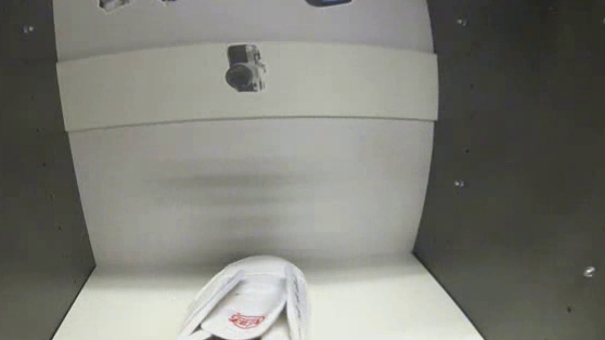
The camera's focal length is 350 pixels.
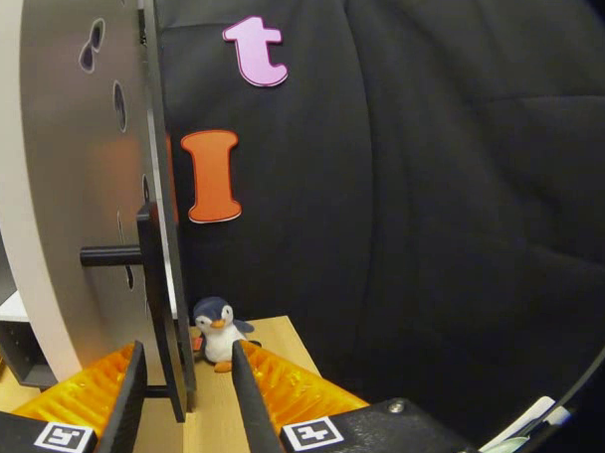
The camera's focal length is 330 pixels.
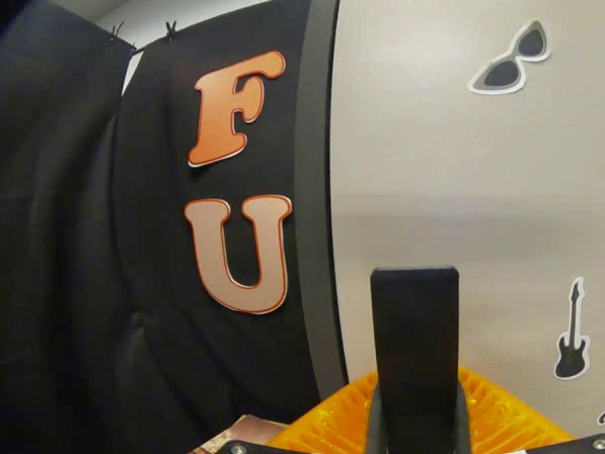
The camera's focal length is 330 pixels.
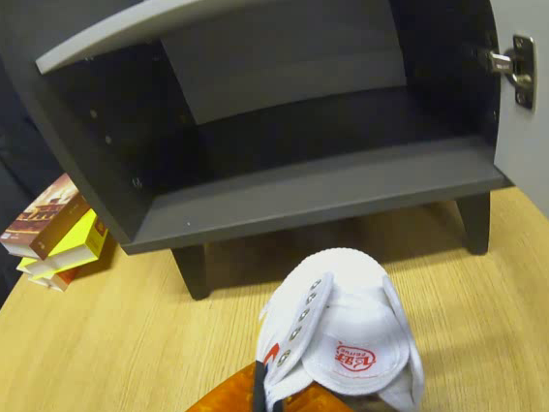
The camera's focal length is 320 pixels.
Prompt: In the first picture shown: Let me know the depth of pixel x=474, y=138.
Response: Its depth is about 27.2 cm.

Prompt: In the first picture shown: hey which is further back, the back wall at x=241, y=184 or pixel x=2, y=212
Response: The back wall at x=241, y=184 is the farther one.

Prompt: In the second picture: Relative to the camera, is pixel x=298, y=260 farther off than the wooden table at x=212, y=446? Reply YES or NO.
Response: YES.

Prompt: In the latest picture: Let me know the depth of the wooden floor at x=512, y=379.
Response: Roughly 17.0 cm.

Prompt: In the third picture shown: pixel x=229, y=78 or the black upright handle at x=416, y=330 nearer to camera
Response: I'd say the black upright handle at x=416, y=330.

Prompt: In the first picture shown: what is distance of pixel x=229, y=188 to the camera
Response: I'd say 30.8 cm.

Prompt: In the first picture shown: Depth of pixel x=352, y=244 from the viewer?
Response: It's roughly 35.4 cm from the lens.

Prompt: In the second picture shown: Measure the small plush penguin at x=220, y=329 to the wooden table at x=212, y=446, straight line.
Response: Around 33.1 cm.

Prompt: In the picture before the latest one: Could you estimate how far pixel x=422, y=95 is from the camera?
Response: The depth is 12.3 cm.

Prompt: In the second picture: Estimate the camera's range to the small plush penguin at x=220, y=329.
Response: That's 73.4 cm.

